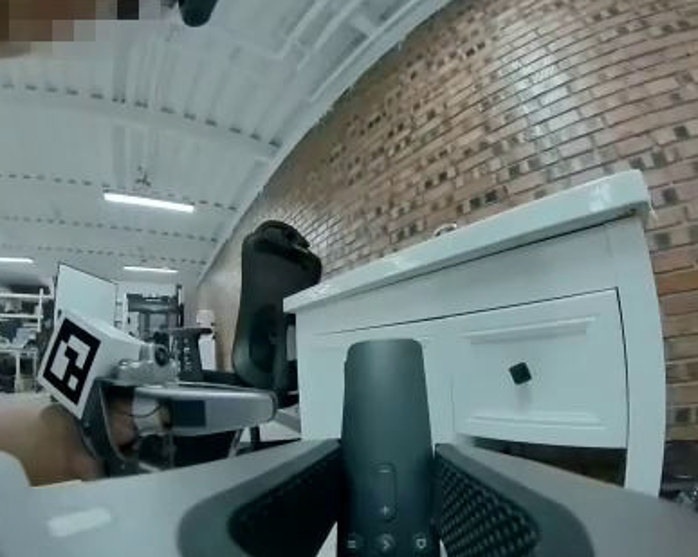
**Question:** What's the distance from my viewpoint to the remote at (385,547) in inches? Return JSON.
**Answer:** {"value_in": 2.7}

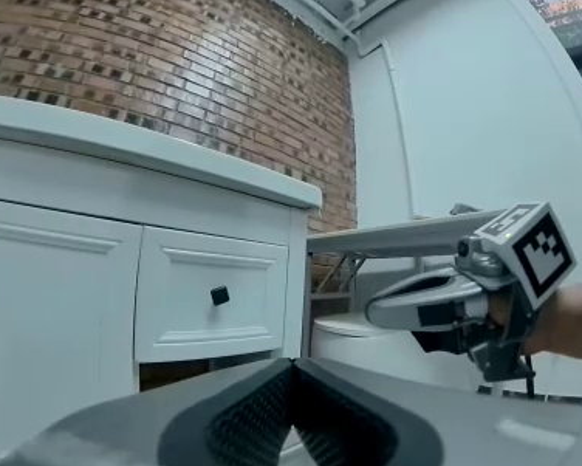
**Question:** What's the distance from my viewpoint to the spot at (418,113) in inches? Return JSON.
**Answer:** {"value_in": 47.6}

